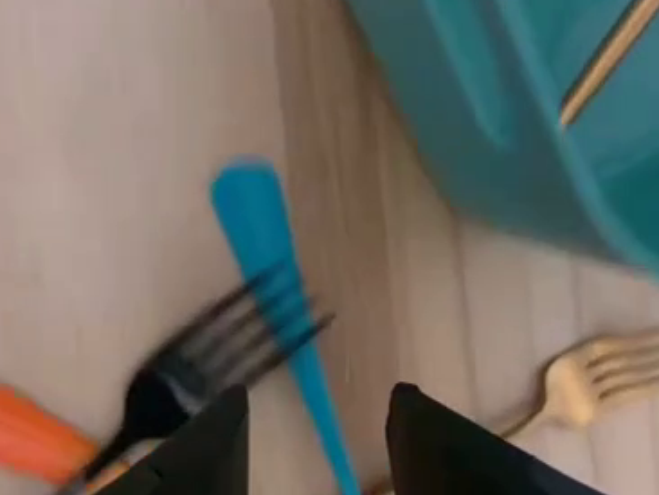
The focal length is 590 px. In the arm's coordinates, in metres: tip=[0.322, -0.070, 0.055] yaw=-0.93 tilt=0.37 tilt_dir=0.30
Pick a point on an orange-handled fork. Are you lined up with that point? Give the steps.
Orange-handled fork: pixel (18, 432)
Going straight down, the gripper lands at: (277, 369)
Offset right in the image: about -0.073 m
Offset up in the image: about -0.016 m
Image right, in the arm's axes = (cos(yaw), sin(yaw)) = (cos(-0.93), sin(-0.93)) = (0.598, -0.802)
Image up, in the arm's axes = (-sin(yaw), cos(yaw)) = (0.802, 0.598)
Move = offset right * image right + offset up * image up = -0.073 * (0.598, -0.802) + (-0.016) * (0.802, 0.598) = (-0.056, 0.049) m
New position = tip + move = (0.322, -0.070) + (-0.056, 0.049) = (0.266, -0.021) m
Length of the move = sqrt((-0.056)^2 + 0.049^2) = 0.074 m
Lined up (within 0.02 m)? 0.074 >= 0.02, so no
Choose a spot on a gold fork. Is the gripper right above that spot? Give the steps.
Gold fork: pixel (607, 380)
Going straight down, the gripper lands at: (277, 369)
Offset right in the image: about 0.109 m
Offset up in the image: about -0.005 m
Image right, in the arm's axes = (cos(yaw), sin(yaw)) = (cos(-0.93), sin(-0.93)) = (0.598, -0.802)
Image up, in the arm's axes = (-sin(yaw), cos(yaw)) = (0.802, 0.598)
Move = offset right * image right + offset up * image up = 0.109 * (0.598, -0.802) + (-0.005) * (0.802, 0.598) = (0.061, -0.090) m
New position = tip + move = (0.322, -0.070) + (0.061, -0.090) = (0.383, -0.160) m
Length of the move = sqrt(0.061^2 + (-0.090)^2) = 0.109 m
Lined up (within 0.02 m)? 0.109 >= 0.02, so no
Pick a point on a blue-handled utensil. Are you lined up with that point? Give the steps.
Blue-handled utensil: pixel (270, 270)
Going straight down, the gripper lands at: (277, 369)
Offset right in the image: about -0.002 m
Offset up in the image: about 0.029 m
Image right, in the arm's axes = (cos(yaw), sin(yaw)) = (cos(-0.93), sin(-0.93)) = (0.598, -0.802)
Image up, in the arm's axes = (-sin(yaw), cos(yaw)) = (0.802, 0.598)
Move = offset right * image right + offset up * image up = -0.002 * (0.598, -0.802) + 0.029 * (0.802, 0.598) = (0.022, 0.019) m
New position = tip + move = (0.322, -0.070) + (0.022, 0.019) = (0.344, -0.051) m
Length of the move = sqrt(0.022^2 + 0.019^2) = 0.029 m
Lined up (within 0.02 m)? 0.029 >= 0.02, so no
